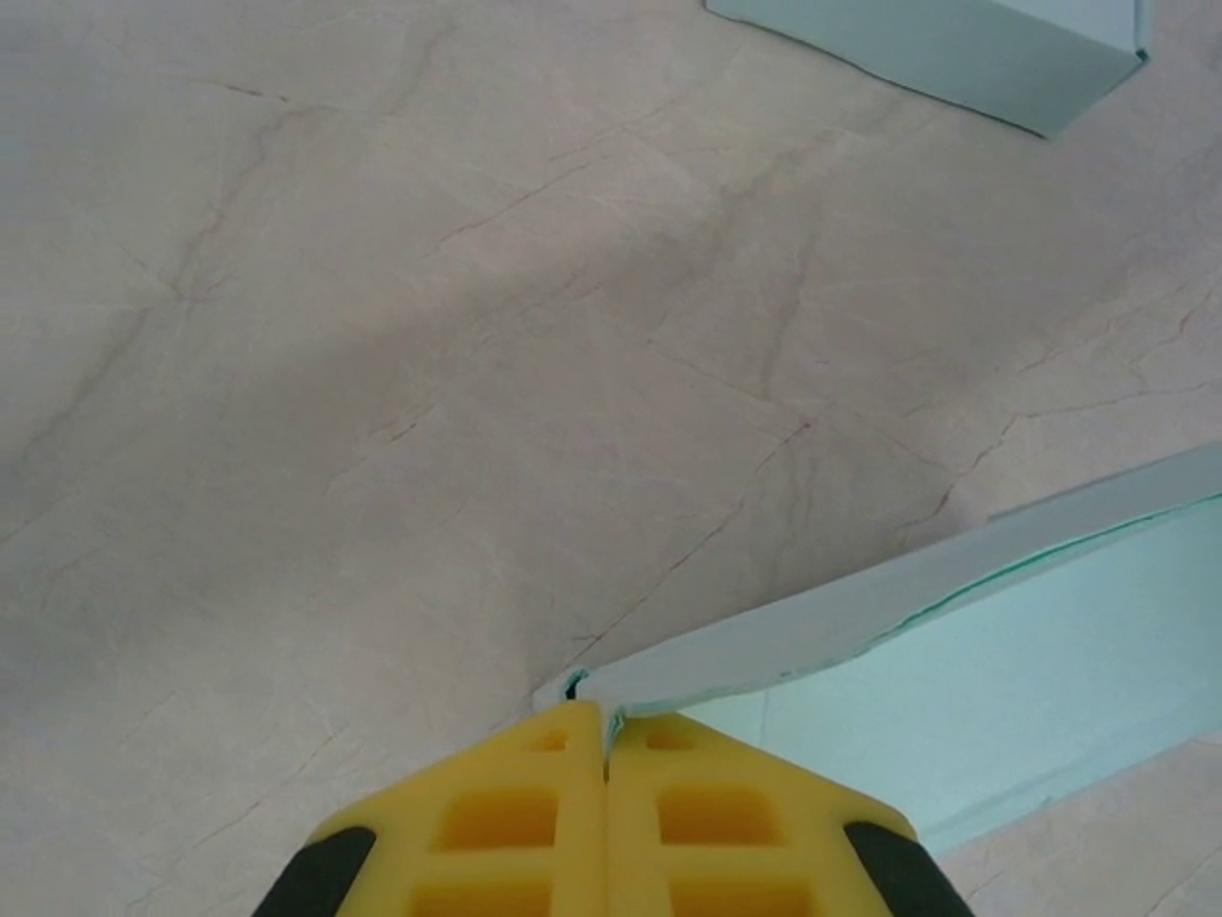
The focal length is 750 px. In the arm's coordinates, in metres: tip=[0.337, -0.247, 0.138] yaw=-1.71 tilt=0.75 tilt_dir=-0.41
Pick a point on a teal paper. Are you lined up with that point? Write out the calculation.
Teal paper: at (1024, 62)
Spot straight below the gripper: (497, 702)
Error right in the picture: about 0.176 m
Error up in the picture: about 0.214 m
Picture right, in the arm's axes = (cos(yaw), sin(yaw)) = (cos(-1.71), sin(-1.71)) = (-0.139, -0.990)
Picture up, in the arm's axes = (-sin(yaw), cos(yaw)) = (0.990, -0.139)
Move = error right * picture right + error up * picture up = 0.176 * (-0.139, -0.990) + 0.214 * (0.990, -0.139) = (0.187, -0.204) m
Goal = tip + move = (0.337, -0.247) + (0.187, -0.204) = (0.524, -0.451) m
Length of the move = sqrt(0.187^2 + (-0.204)^2) = 0.277 m
Lined up (within 0.02 m)? 0.277 >= 0.02, so no
